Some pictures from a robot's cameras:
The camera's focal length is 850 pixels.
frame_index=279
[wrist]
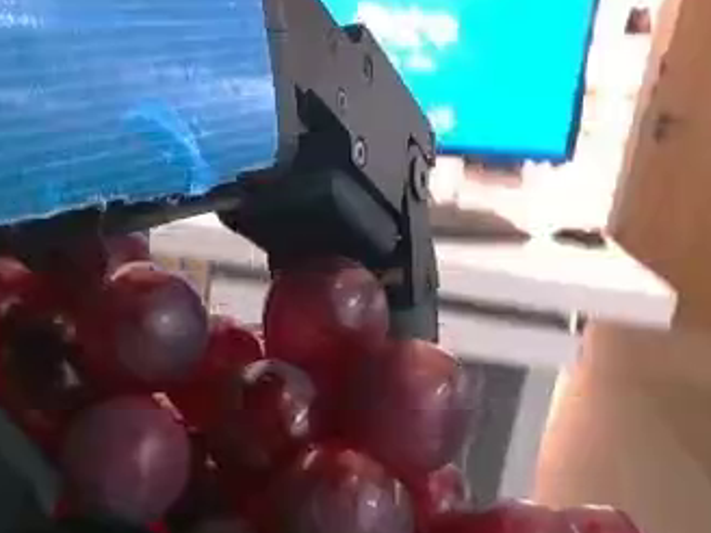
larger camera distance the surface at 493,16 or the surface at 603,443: surface at 603,443
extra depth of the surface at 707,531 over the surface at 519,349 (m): 0.8
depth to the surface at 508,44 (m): 1.3
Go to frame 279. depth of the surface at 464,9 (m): 1.3
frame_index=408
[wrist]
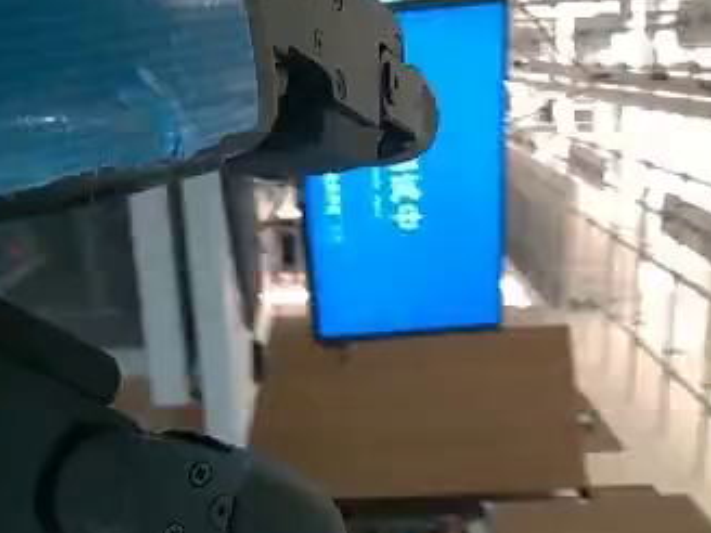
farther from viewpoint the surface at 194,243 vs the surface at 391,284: surface at 391,284
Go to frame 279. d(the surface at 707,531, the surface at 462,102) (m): 1.4
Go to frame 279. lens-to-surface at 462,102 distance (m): 1.3
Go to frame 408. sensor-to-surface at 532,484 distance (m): 3.8
